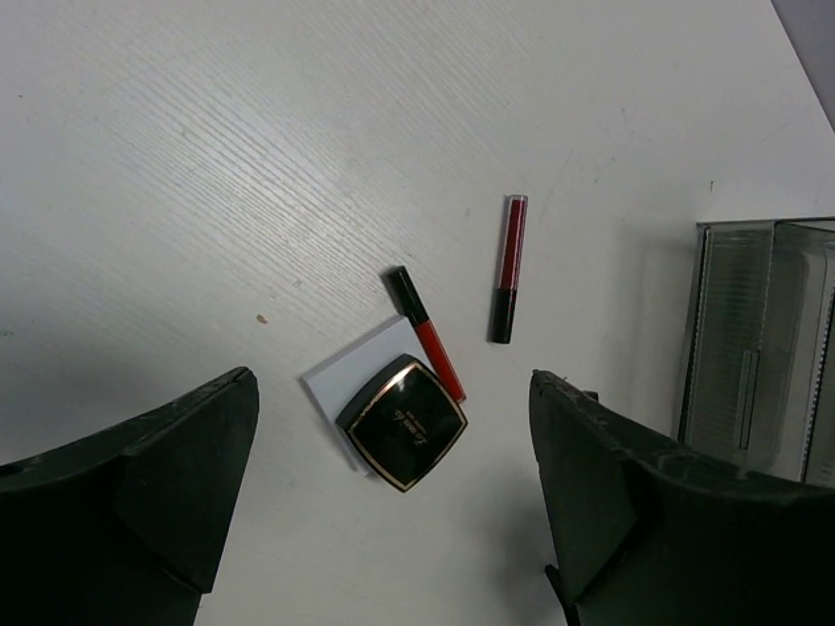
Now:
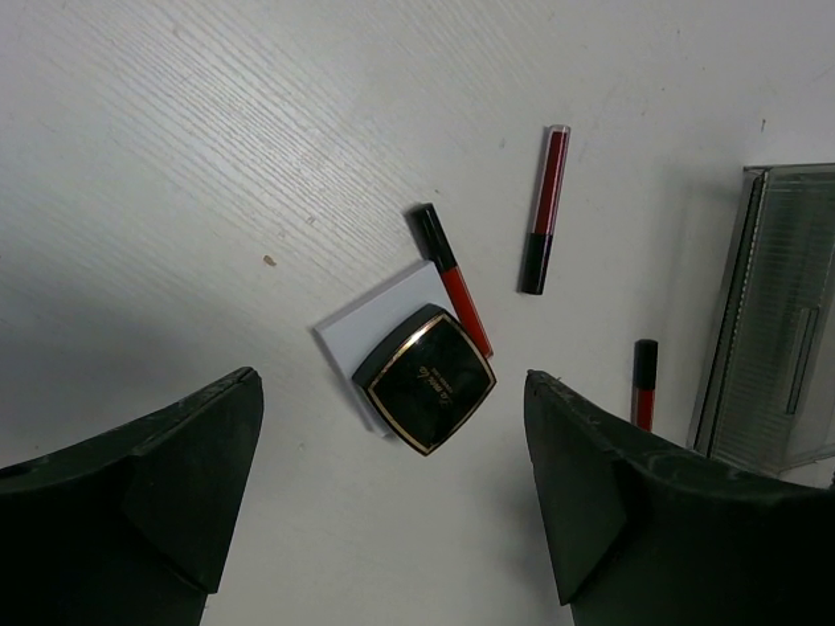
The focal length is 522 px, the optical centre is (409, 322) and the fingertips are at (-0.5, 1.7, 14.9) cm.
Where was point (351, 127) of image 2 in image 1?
[332, 204]
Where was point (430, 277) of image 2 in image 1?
[405, 330]
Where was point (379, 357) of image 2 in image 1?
[359, 402]
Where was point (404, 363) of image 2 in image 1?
[381, 407]
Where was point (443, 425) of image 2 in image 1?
[419, 464]
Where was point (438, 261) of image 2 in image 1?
[412, 316]
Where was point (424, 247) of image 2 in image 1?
[399, 304]
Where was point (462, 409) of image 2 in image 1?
[436, 449]
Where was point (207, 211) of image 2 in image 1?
[208, 278]
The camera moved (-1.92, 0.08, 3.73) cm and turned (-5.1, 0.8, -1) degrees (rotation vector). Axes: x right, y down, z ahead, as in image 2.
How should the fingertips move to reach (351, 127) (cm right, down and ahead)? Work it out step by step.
In image 1: (332, 204)
Lens distortion: small
Corrected for the turn = (332, 204) rotated by (5.1, -0.8, 1) degrees = (325, 152)
Shift in x = 325 - 351 = -26 px
Pixels from centre = 325 - 409 = -84 px
Depth = (focal length · move right - pixels from centre · move ahead) / shift = (522 · (-1.92) - (-84) · 3.73) / (-26) = (-1002.24 - (-313.32)) / (-26) = -688.92 / (-26) = 26.5 cm
Right of the camera = (x - centre x) · depth / focal length = (351 - 409) · 26.5 / 522 = -2.9 cm
Down from the camera = (y - centre y) · depth / focal length = (127 - 322) · 26.5 / 522 = -9.9 cm
Offset = (right, down, depth) - fingertips = (-2.9, -9.9, 26.5) - (-0.5, 1.7, 14.9) = (-2.4, -11.6, 11.6) cm
Between the fingers? no
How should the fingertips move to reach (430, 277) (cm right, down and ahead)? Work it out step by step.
In image 1: (405, 330)
Lens distortion: small
Corrected for the turn = (405, 330) rotated by (5.1, -0.8, 1) degrees = (398, 283)
Shift in x = 398 - 430 = -32 px
Pixels from centre = 398 - 409 = -11 px
Depth = (focal length · move right - pixels from centre · move ahead) / shift = (522 · (-1.92) - (-11) · 3.73) / (-32) = (-1002.24 - (-41.03)) / (-32) = -961.21 / (-32) = 30.0 cm
Right of the camera = (x - centre x) · depth / focal length = (430 - 409) · 30.0 / 522 = 1.2 cm
Down from the camera = (y - centre y) · depth / focal length = (277 - 322) · 30.0 / 522 = -2.6 cm
Offset = (right, down, depth) - fingertips = (1.2, -2.6, 30.0) - (-0.5, 1.7, 14.9) = (1.7, -4.3, 15.1) cm
Between the fingers? no
